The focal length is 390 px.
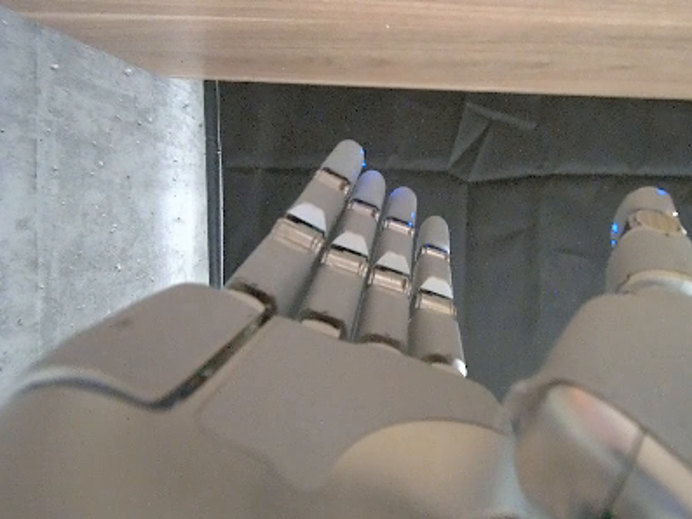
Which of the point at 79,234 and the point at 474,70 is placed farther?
the point at 79,234

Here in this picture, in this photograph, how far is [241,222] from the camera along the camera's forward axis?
63.4 centimetres

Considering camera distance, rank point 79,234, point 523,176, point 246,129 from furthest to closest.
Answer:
point 246,129 > point 79,234 > point 523,176

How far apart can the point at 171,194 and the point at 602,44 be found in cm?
60.4

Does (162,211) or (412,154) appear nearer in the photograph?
(412,154)

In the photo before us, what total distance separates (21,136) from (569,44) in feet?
1.80

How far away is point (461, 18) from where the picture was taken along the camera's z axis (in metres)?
0.30

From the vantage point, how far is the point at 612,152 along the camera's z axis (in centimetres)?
42.1

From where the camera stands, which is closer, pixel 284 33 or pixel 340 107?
pixel 284 33

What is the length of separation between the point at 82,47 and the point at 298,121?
0.25 m

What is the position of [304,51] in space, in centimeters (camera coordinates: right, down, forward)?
(-4.1, -20.4, 42.3)

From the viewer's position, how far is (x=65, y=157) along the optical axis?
507 mm

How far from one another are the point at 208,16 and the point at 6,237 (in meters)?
0.30

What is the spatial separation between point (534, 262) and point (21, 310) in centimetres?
58.9

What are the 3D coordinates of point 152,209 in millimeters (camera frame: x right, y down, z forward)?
(-274, -68, 627)

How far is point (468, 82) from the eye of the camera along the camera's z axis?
43.6cm

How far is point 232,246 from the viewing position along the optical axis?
25.73 inches

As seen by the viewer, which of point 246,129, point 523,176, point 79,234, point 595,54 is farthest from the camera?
point 246,129

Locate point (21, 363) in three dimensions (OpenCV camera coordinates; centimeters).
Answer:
(-34.4, 10.4, 49.4)

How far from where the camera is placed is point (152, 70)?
0.58 meters

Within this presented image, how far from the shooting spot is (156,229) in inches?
25.08

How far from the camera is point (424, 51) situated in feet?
1.22

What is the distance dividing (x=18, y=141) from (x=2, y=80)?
0.05 metres
